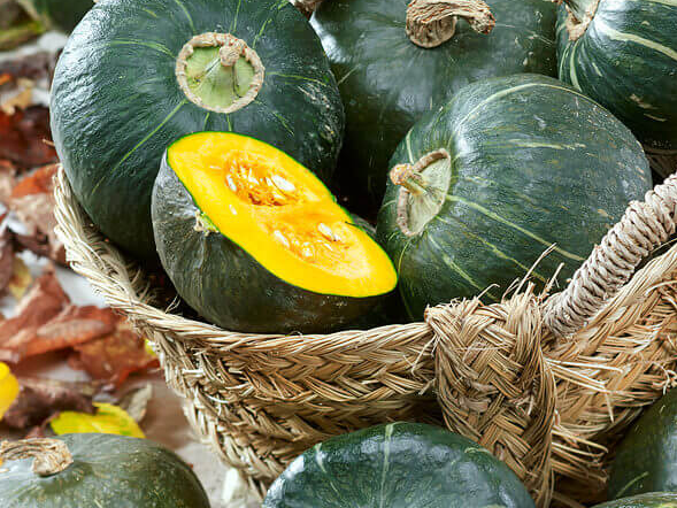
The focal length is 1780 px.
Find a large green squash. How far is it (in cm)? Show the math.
Location: (184, 86)
Endpoints: (55, 144), (310, 29)
Apparent span = √((310 − 55)² + (144 − 29)²) = 280 px
Physical span ≈ 18.0 cm
Depth = focal length × physical span ÷ apparent span = 1780 × 18.0 ÷ 280 = 114.4 cm
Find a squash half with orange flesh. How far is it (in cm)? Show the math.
Location: (262, 238)
Endpoints: (159, 171), (370, 309)
Apparent span = √((370 − 159)² + (309 − 171)²) = 252 px
Physical span ≈ 14.5 cm
Depth = focal length × physical span ÷ apparent span = 1780 × 14.5 ÷ 252 = 102.4 cm
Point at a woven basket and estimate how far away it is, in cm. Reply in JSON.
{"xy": [475, 346], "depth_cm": 101.6}
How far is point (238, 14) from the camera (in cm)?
115.9
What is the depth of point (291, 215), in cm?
105.2
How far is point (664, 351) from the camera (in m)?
1.119
